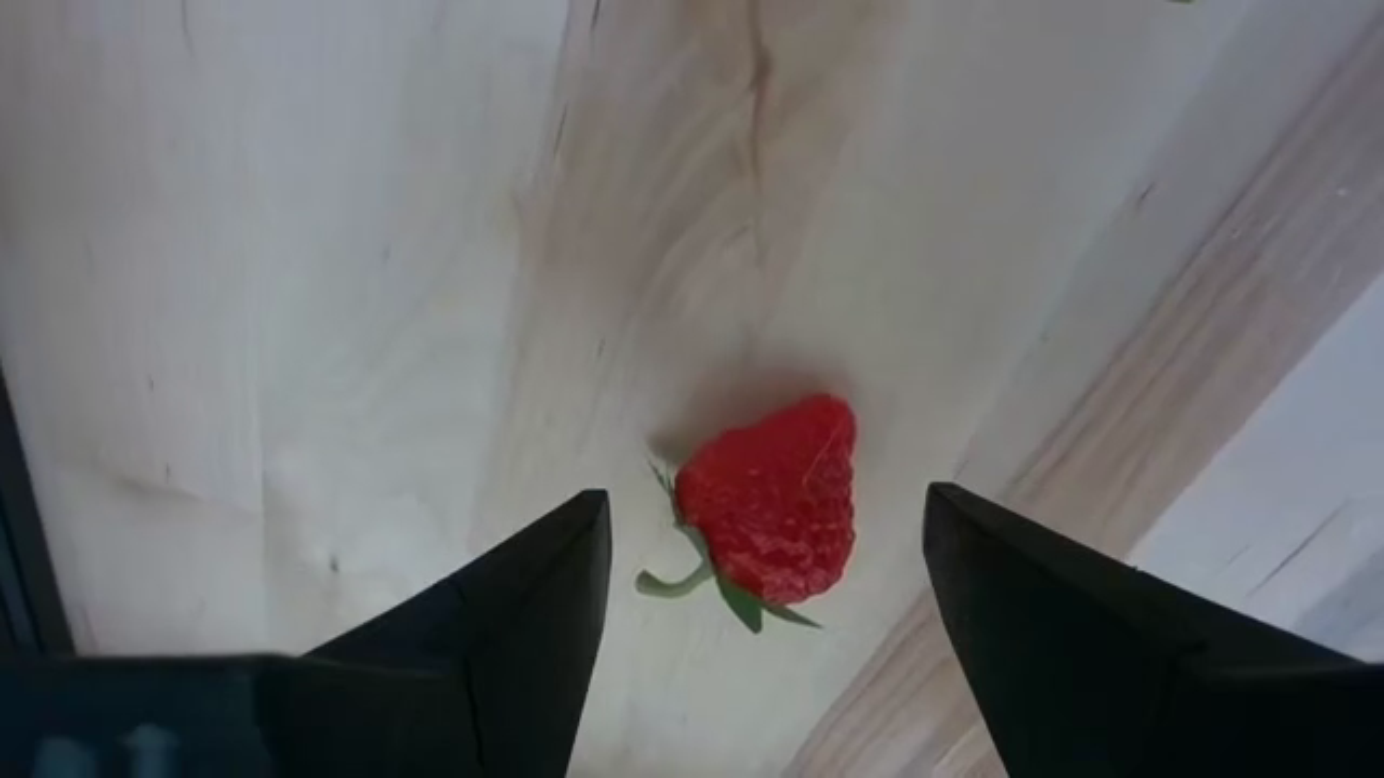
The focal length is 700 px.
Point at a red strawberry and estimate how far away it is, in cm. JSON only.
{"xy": [773, 502], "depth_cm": 11.0}
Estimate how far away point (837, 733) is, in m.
0.180
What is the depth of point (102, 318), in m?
0.128
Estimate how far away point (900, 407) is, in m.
0.127
